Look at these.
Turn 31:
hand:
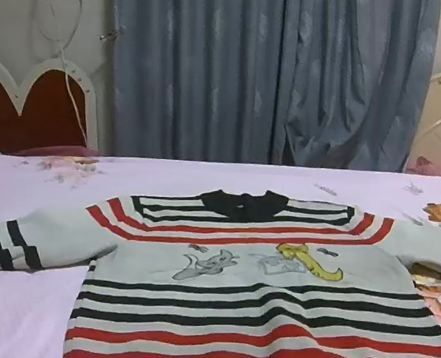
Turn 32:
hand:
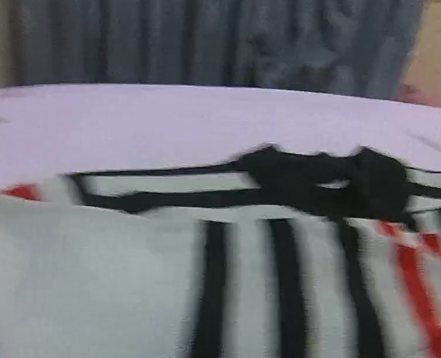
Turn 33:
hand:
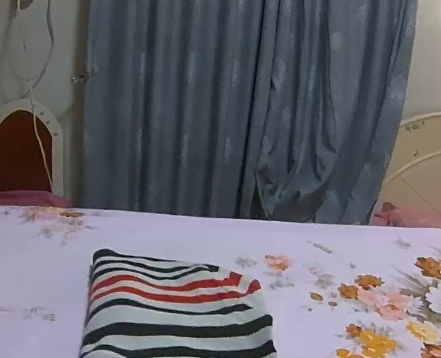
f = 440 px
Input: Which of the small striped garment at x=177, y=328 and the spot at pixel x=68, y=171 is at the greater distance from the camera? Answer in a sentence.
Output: That's the spot at pixel x=68, y=171.
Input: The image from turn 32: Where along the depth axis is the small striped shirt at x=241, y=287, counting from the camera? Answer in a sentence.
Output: I'd estimate 19 centimetres.
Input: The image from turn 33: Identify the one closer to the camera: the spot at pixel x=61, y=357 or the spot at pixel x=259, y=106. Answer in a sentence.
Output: It looks like the spot at pixel x=61, y=357 is nearer.
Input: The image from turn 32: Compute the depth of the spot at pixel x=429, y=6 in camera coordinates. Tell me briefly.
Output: Somewhere near 160 centimetres.
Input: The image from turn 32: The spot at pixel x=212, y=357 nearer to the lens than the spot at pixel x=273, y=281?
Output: yes
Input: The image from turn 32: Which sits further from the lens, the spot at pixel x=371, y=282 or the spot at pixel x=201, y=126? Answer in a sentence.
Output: It's the spot at pixel x=201, y=126.
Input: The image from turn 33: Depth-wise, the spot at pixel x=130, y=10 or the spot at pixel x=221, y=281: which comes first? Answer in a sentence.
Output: That would be the spot at pixel x=221, y=281.
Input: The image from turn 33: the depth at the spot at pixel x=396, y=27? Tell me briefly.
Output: 189 centimetres from the camera.
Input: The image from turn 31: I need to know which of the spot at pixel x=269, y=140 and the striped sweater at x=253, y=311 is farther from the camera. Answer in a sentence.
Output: The spot at pixel x=269, y=140 is deeper.
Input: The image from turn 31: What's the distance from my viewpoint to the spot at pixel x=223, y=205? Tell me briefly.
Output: 77 centimetres.
